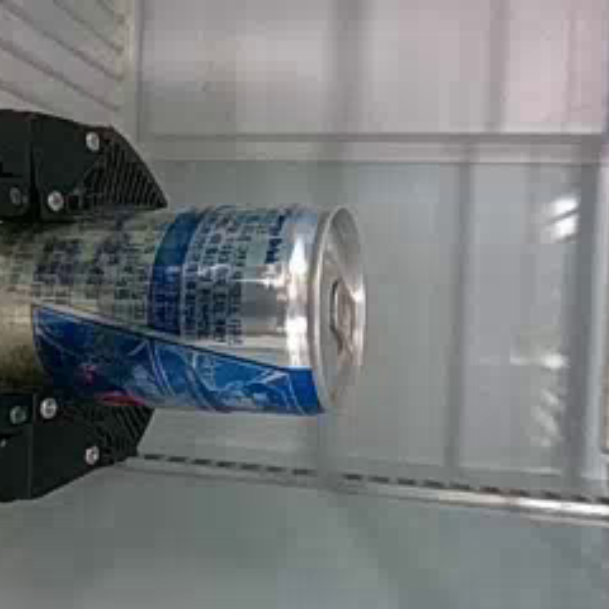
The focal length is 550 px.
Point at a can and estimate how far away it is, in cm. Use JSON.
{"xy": [158, 310], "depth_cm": 12.5}
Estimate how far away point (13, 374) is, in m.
0.14
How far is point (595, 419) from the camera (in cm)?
29.8
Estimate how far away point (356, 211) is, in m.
0.32
